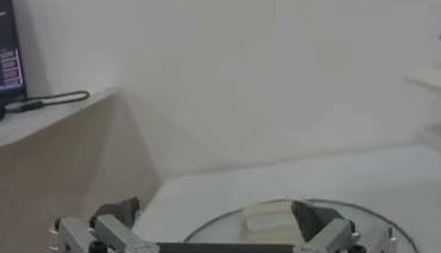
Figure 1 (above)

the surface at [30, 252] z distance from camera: 35.8 inches
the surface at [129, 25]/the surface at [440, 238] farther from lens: the surface at [129, 25]
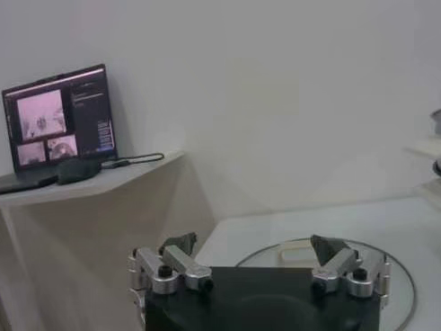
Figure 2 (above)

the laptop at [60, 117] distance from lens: 35.3 inches
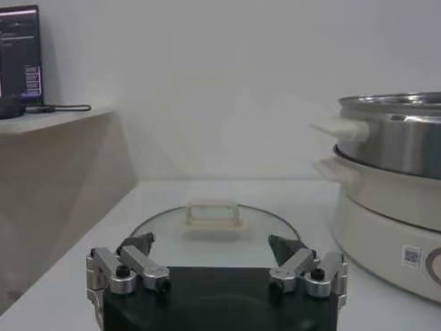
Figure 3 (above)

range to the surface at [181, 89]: 30.1 inches
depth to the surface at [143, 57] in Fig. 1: 30.5 inches
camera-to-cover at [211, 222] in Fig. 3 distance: 19.7 inches
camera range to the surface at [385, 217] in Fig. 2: 23.3 inches
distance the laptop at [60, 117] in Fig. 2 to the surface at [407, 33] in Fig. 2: 36.4 inches
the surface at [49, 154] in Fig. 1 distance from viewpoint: 33.6 inches
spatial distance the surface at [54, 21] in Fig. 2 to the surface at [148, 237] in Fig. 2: 26.8 inches
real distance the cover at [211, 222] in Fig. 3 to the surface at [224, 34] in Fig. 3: 18.6 inches
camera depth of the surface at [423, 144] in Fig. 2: 13.0 inches
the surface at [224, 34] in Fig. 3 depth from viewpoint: 28.6 inches
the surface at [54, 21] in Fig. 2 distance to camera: 35.2 inches
